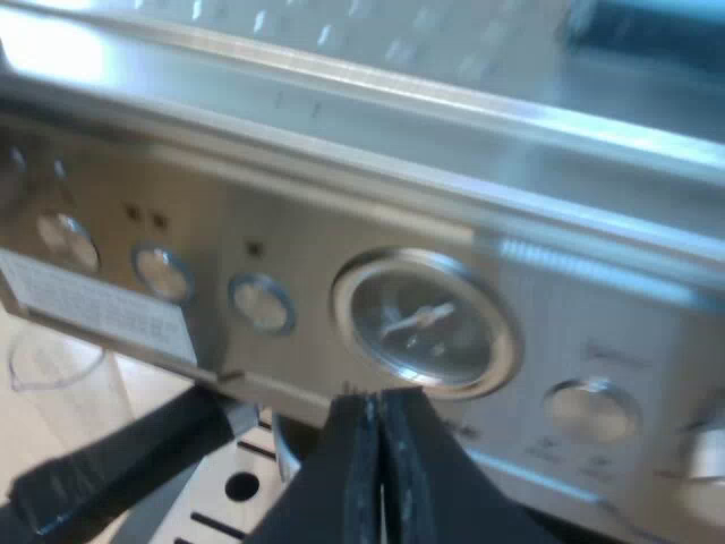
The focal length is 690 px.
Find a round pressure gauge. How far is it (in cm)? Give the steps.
Pixel: (411, 311)
Endpoints: (343, 270), (514, 368)
Apparent size = √((514 - 343)² + (368 - 270)²) = 197 px
Real size ≈ 4.6 cm
Depth = focal length × real size / apparent size = 690 × 4.6 / 197 = 16.1 cm
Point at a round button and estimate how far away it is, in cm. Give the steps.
Pixel: (595, 413)
Endpoints: (548, 411), (634, 411)
Apparent size = 634 - 548 = 86 px
Real size ≈ 2.0 cm
Depth = focal length × real size / apparent size = 690 × 2.0 / 86 = 16.0 cm
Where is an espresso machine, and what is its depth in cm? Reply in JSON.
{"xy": [296, 204], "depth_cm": 15.2}
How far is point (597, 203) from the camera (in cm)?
13.0
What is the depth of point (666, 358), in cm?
14.2
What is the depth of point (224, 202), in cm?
16.0
